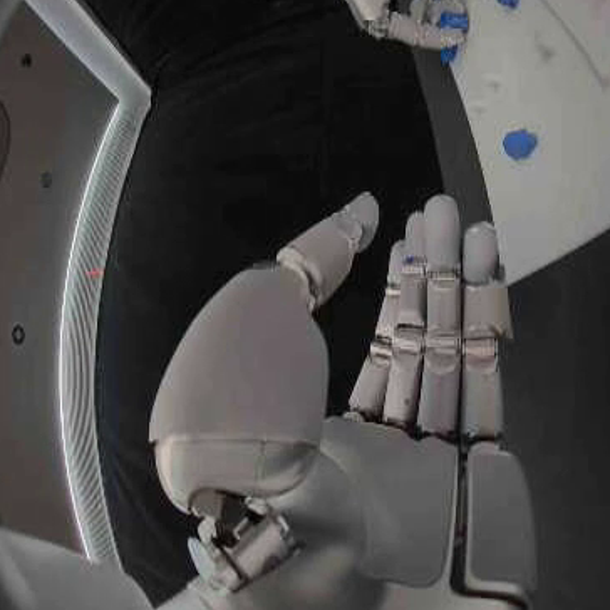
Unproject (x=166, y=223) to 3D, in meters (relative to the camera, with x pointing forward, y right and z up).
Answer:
(0.983, -0.686, 0.304)

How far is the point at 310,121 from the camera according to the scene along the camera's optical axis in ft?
2.711

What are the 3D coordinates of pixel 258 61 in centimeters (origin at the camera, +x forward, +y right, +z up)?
(99.4, -30.5, 109.8)

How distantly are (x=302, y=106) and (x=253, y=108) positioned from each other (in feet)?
0.878

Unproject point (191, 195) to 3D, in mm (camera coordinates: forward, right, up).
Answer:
(963, -546, 403)

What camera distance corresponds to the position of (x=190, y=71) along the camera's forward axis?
120.2 centimetres

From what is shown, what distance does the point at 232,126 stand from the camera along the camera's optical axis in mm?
964

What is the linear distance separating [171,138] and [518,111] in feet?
5.148

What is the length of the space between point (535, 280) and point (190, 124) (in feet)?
5.013

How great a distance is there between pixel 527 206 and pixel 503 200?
0.034 m

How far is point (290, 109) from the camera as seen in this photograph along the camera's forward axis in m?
0.867

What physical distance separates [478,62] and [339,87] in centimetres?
87.8

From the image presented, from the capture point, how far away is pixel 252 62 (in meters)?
1.009

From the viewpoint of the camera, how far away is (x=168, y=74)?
1.242 m

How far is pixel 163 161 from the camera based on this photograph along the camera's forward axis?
1095 mm

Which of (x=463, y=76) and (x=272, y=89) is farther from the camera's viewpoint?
(x=272, y=89)

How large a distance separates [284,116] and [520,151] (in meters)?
0.998

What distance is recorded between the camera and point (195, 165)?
3.276ft

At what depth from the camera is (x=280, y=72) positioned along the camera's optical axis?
925 mm
